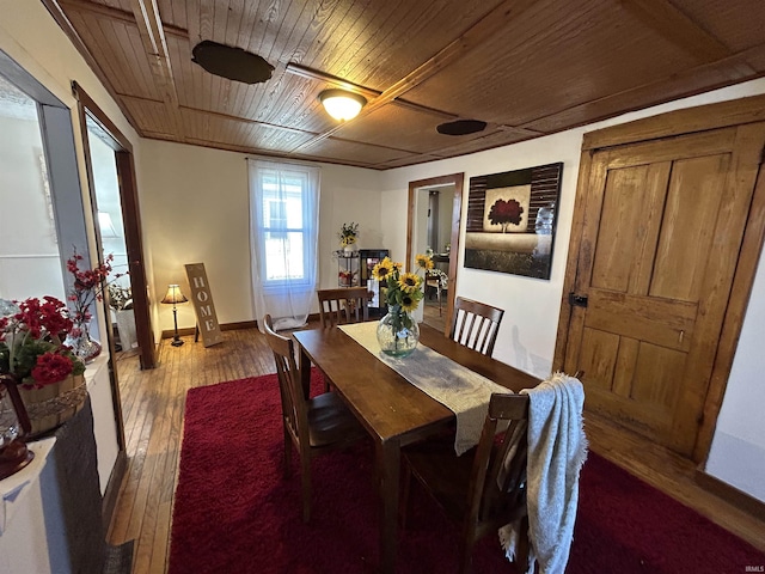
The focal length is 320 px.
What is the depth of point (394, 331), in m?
1.756
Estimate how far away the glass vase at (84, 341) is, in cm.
140.9
